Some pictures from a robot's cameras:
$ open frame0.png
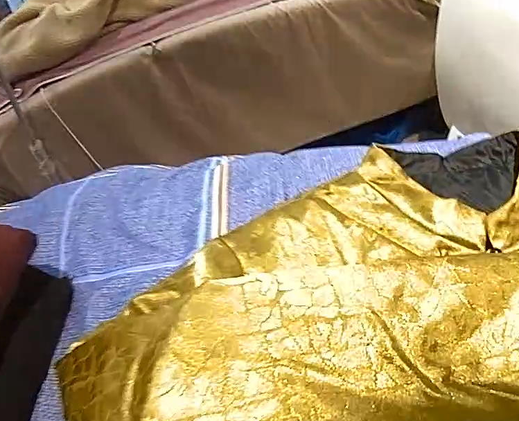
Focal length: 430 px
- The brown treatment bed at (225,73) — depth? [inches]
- 39 inches
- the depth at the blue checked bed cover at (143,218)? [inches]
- 14 inches
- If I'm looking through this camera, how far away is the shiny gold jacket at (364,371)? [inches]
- 7 inches
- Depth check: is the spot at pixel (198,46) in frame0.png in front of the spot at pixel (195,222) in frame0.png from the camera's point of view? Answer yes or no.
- no
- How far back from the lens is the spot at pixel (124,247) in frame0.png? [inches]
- 14 inches
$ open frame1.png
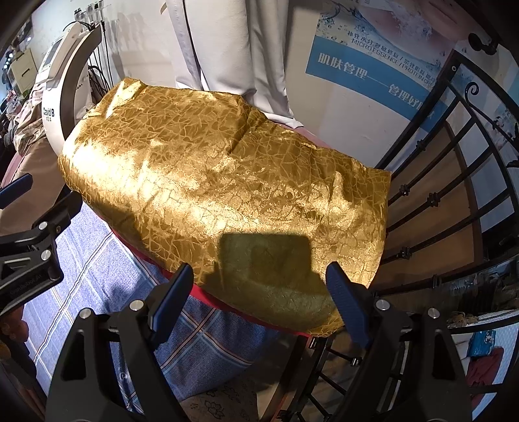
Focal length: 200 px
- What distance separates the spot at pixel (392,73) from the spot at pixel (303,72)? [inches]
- 13 inches
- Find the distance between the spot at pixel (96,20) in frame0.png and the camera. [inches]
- 37 inches
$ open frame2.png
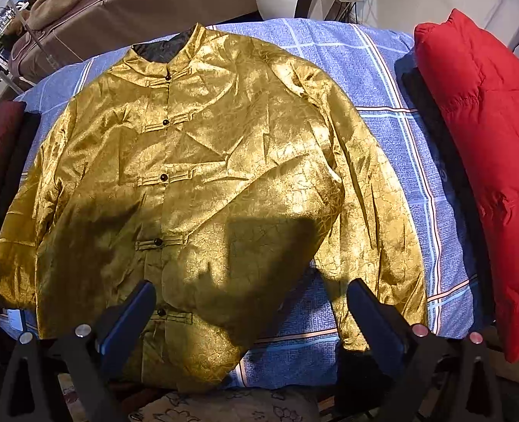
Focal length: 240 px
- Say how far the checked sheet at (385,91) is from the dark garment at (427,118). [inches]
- 3 inches
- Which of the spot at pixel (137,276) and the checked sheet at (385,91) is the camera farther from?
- the checked sheet at (385,91)
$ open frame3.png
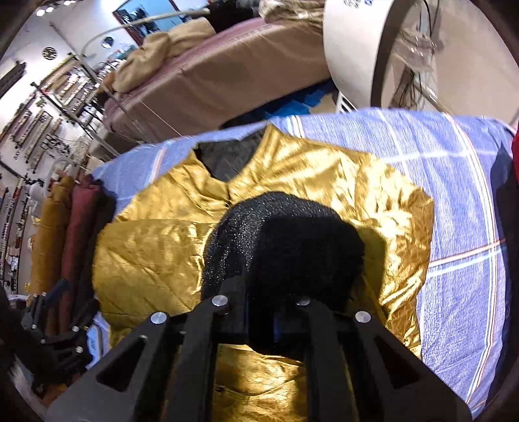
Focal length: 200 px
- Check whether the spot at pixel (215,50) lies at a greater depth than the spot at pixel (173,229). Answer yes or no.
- yes
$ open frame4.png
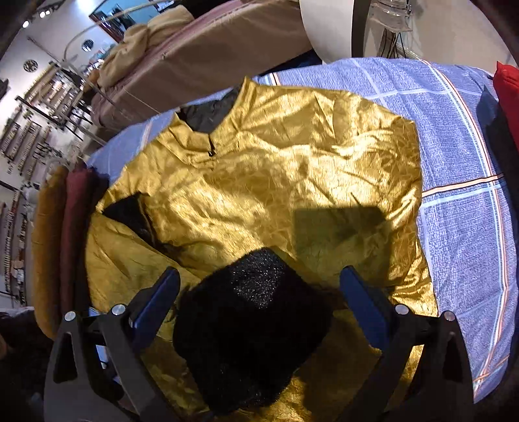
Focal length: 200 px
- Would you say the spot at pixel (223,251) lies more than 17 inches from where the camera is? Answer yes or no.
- no
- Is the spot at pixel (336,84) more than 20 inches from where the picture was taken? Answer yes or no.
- no
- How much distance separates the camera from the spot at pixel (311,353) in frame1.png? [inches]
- 29 inches
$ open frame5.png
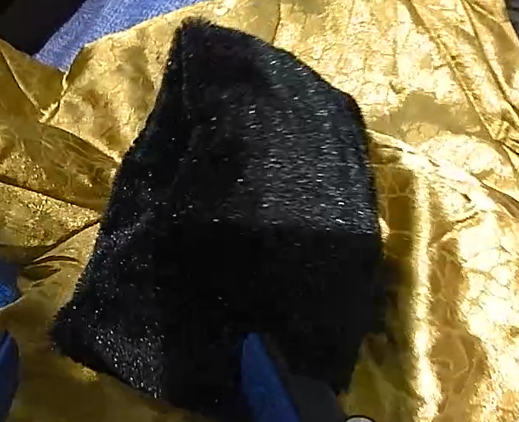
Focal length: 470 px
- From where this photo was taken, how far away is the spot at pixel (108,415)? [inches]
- 6 inches
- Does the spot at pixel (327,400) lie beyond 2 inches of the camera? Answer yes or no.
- yes
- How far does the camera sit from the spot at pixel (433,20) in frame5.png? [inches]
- 8 inches
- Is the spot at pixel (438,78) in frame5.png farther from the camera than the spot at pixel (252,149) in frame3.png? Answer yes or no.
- no
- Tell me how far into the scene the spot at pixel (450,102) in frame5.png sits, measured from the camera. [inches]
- 8 inches
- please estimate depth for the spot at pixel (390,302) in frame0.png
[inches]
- 8 inches
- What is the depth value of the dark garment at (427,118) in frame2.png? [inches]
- 11 inches
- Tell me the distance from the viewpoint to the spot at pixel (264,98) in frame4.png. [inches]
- 9 inches
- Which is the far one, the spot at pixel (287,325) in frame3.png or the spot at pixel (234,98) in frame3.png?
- the spot at pixel (234,98) in frame3.png
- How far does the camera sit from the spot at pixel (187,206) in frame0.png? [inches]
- 15 inches
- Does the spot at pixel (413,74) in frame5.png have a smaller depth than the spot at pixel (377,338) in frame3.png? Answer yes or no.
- no
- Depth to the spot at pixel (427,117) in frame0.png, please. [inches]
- 52 inches
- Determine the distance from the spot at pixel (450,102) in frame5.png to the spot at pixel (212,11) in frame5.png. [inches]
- 5 inches
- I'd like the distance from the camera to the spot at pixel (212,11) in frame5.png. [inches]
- 9 inches
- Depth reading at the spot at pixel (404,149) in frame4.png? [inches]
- 6 inches
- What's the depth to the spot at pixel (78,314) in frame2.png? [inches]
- 9 inches
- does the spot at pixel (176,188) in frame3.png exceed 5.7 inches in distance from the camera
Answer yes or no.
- yes
